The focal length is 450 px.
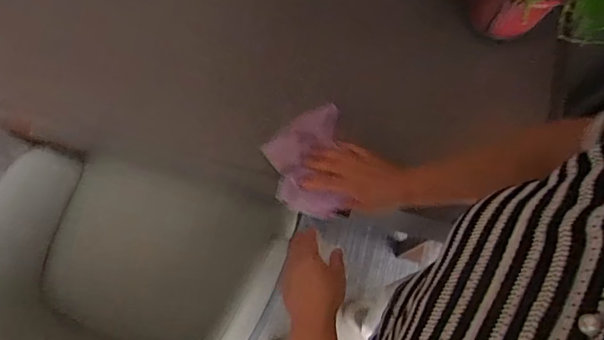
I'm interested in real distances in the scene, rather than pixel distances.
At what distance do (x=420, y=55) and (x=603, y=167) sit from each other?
621 mm

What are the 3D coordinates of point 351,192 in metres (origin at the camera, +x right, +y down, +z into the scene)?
(0.070, 0.031, 0.633)

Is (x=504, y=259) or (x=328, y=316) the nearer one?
(x=504, y=259)

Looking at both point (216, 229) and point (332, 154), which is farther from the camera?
point (216, 229)

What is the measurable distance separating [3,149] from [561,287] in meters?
1.429

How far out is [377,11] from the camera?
811mm

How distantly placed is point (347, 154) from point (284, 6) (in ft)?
1.095

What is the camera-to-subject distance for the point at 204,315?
0.968 metres

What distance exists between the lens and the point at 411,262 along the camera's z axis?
130.4 cm

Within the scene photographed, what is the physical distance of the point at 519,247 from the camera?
0.278 meters

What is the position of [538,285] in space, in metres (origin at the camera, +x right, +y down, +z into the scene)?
(0.131, 0.064, 0.249)

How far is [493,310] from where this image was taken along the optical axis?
263 millimetres

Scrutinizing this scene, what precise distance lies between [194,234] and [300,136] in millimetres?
478

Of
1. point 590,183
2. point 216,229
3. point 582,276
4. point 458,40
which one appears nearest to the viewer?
point 582,276

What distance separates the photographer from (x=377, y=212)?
2.159 ft

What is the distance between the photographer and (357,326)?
3.884ft

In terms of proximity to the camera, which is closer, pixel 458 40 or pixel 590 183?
pixel 590 183

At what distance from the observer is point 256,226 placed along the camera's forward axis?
1.056m

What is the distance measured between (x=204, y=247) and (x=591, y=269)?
89.5 centimetres

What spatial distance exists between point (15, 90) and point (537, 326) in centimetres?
78.0

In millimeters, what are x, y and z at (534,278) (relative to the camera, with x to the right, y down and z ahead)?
(131, 61, 254)

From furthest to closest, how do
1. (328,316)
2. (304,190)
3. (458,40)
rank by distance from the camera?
(458,40) > (304,190) > (328,316)

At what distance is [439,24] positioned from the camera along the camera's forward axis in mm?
804
